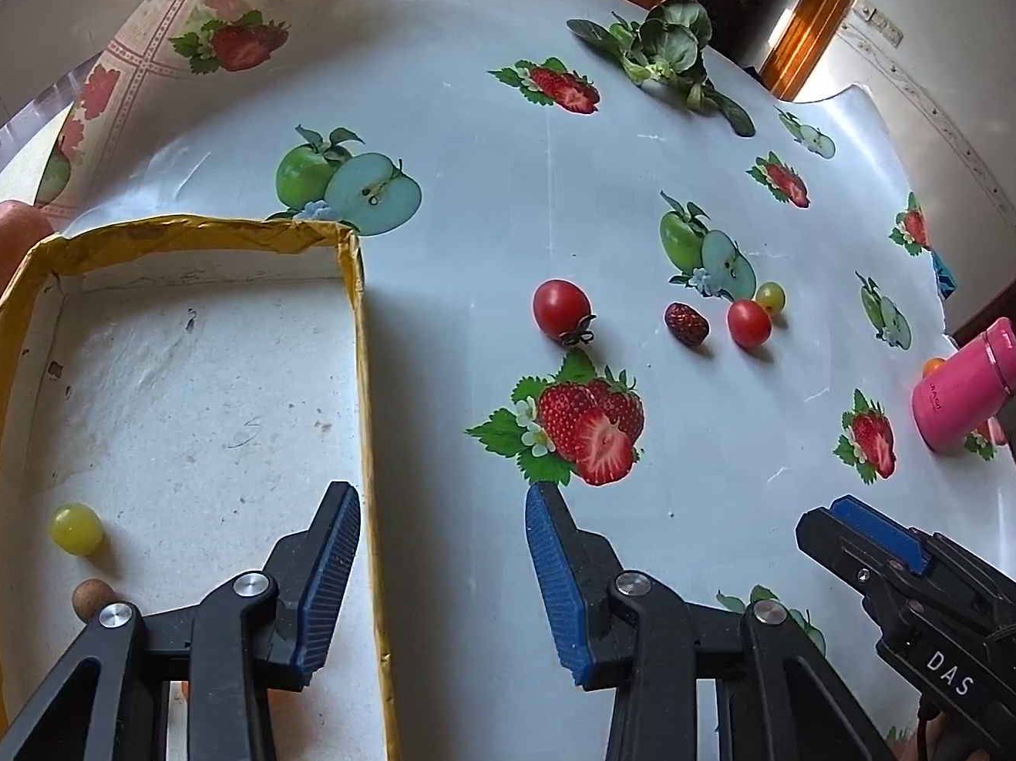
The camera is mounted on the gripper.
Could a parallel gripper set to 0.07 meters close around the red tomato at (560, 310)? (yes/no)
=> yes
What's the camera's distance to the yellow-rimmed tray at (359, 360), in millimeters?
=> 180 millimeters
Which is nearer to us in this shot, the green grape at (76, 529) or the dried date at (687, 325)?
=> the green grape
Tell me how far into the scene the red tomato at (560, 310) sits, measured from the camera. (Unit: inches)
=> 9.1 inches
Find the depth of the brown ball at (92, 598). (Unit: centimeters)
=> 13.6 centimeters
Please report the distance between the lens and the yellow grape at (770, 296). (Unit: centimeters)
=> 27.2 centimeters
